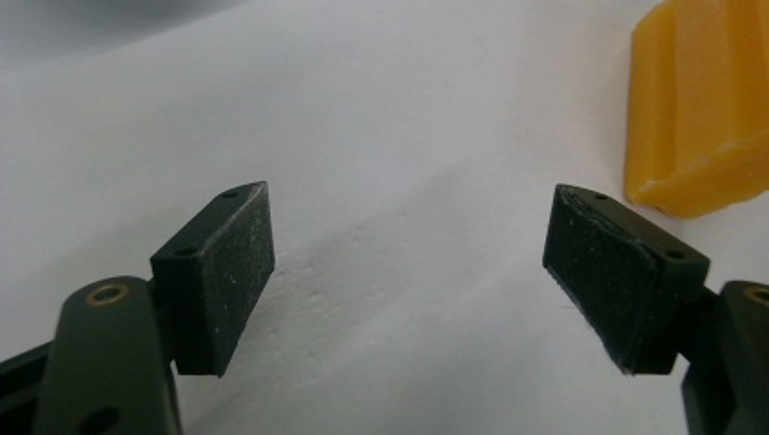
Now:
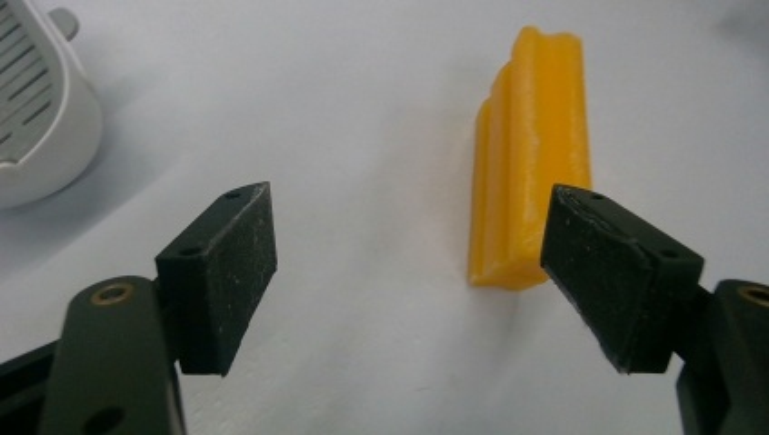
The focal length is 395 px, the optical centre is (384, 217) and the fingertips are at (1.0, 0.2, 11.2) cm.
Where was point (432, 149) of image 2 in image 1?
[583, 51]
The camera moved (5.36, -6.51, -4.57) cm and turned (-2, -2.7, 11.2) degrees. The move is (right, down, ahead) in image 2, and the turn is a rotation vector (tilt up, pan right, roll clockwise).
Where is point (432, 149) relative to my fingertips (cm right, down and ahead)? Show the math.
Same point in image 1: (583, 51)
Lens distortion: small
Without the rotation = (583, 51) rotated by (2, 2.7, -11.2) degrees = (571, -9)
Shift in y = -9 - 149 = -158 px
Pixels from centre = -9 - 217 = -226 px
Depth = (focal length * move down - pixels from centre * move ahead) / shift = (395 * (-6.51) - (-226) * (-4.57)) / (-158) = (-2571.45 - 1032.82) / (-158) = -3604.27 / (-158) = 22.8 cm
Right of the camera = (x - centre x) * depth / focal length = (432 - 384) * 22.8 / 395 = 2.8 cm
Down from the camera = (y - centre y) * depth / focal length = (149 - 217) * 22.8 / 395 = -3.9 cm
Offset = (right, down, depth) - fingertips = (2.8, -3.9, 22.8) - (1.0, 0.2, 11.2) = (1.8, -4.1, 11.6) cm
Between the fingers? no
